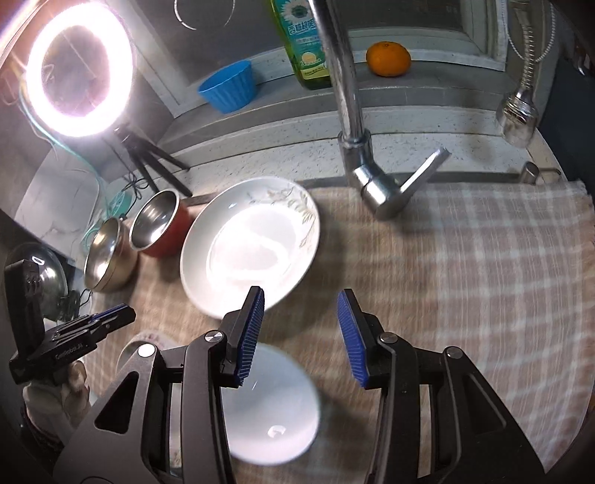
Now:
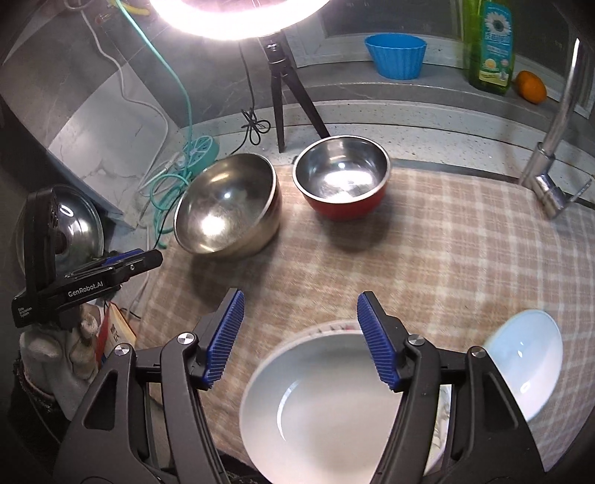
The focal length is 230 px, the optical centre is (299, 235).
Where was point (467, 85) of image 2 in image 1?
[301, 89]
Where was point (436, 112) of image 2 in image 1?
[270, 132]
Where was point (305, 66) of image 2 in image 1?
[179, 115]
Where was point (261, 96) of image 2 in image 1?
hidden
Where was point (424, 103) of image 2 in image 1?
[258, 126]
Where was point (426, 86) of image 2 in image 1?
[254, 109]
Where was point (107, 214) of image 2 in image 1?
[66, 261]
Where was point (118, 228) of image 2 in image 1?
[76, 272]
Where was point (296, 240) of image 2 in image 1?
[145, 275]
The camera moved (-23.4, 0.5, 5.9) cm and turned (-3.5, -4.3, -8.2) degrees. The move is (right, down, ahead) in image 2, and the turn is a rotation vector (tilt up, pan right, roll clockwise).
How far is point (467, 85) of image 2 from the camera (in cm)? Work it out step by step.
In image 1: (301, 89)
Lens distortion: too large to triangulate
Depth by eye ≈ 25.4 cm
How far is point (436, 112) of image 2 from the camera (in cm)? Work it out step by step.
In image 1: (270, 132)
Lens distortion: too large to triangulate
Depth by eye ≈ 30.5 cm
